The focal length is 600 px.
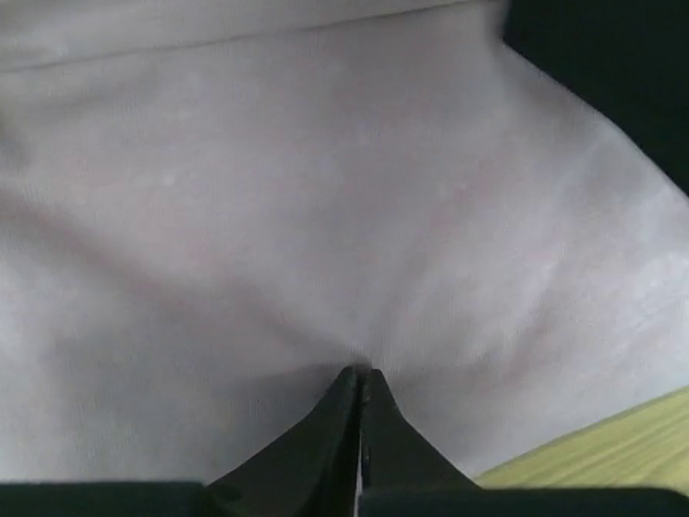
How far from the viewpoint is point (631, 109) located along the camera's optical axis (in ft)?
0.30

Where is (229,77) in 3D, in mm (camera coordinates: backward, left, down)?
(-125, 23, -36)

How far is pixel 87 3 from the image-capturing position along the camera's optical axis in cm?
11.2

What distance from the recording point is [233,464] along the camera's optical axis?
146 mm

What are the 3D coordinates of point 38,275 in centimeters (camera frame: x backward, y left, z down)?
(-12.1, 6.0, 0.3)

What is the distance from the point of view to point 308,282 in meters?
0.14

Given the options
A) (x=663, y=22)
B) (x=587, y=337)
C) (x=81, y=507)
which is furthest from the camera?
(x=587, y=337)

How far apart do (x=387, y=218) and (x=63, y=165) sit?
69 mm

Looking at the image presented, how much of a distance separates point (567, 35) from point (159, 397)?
0.11 metres

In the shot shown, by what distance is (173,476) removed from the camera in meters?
0.14

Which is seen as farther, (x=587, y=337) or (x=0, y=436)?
(x=587, y=337)

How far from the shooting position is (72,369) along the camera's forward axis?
5.02 inches

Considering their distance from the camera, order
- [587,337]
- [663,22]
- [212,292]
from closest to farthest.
[663,22] → [212,292] → [587,337]

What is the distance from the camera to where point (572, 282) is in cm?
16.4

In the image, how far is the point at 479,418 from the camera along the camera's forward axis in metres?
0.17

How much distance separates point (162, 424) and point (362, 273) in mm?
58

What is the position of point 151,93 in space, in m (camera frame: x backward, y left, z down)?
(-0.121, 0.037, -0.032)

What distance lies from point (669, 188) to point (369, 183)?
9.0 cm

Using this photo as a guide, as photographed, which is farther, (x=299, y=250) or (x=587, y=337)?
(x=587, y=337)

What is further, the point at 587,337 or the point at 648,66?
the point at 587,337

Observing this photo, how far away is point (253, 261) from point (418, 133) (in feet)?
0.16

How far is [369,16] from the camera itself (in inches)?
5.08

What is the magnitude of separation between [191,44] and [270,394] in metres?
0.08
